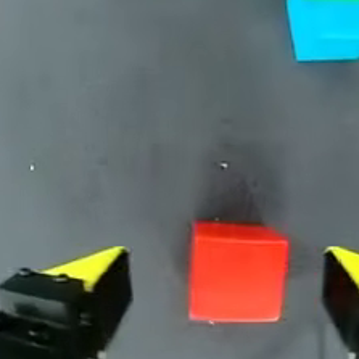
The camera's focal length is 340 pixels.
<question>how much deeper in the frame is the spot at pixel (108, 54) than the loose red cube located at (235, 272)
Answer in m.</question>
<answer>0.028 m</answer>
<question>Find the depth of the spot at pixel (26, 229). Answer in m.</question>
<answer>0.136 m</answer>
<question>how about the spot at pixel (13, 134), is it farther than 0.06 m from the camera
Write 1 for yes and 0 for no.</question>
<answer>1</answer>
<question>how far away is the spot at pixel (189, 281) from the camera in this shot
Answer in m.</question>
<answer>0.135 m</answer>
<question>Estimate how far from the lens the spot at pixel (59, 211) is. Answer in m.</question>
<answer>0.136 m</answer>
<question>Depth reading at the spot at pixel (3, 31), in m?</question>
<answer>0.133 m</answer>
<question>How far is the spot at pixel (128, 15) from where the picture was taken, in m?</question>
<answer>0.131 m</answer>
